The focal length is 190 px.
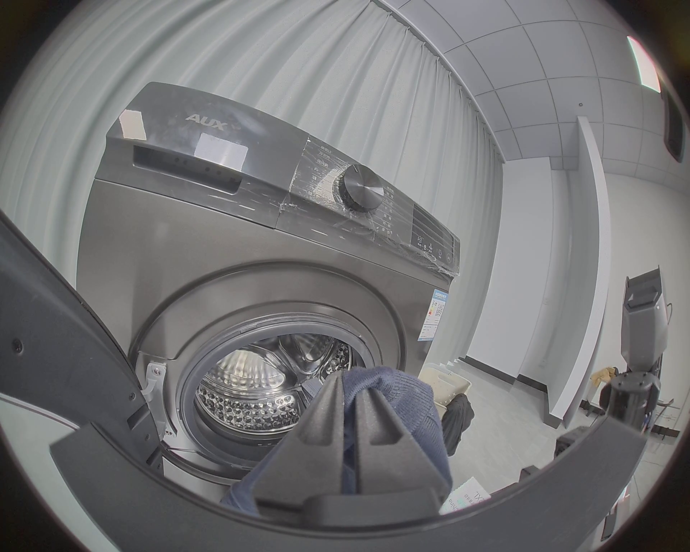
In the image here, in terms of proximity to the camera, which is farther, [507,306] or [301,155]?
[507,306]

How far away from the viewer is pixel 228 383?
436 millimetres

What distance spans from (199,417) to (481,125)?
3.12 m

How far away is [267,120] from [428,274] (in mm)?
329

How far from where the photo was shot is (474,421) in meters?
0.86

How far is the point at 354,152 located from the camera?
774mm

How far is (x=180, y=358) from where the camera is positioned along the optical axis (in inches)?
6.16

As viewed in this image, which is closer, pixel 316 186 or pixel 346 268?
pixel 316 186

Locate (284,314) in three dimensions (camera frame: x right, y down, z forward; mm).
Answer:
(-71, 46, 214)

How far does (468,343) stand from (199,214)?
2.72m

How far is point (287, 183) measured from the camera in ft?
0.56

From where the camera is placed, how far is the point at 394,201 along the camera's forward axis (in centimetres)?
25.7

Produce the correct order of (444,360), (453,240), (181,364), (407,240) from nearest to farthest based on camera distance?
1. (181,364)
2. (407,240)
3. (453,240)
4. (444,360)

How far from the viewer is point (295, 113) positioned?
608mm

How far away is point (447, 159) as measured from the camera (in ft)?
3.88

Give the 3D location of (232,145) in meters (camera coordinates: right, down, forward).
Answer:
(-0.107, -0.124, 0.139)

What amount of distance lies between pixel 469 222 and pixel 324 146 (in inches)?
70.42

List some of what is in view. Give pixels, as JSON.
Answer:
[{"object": "cloth", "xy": [403, 403]}]
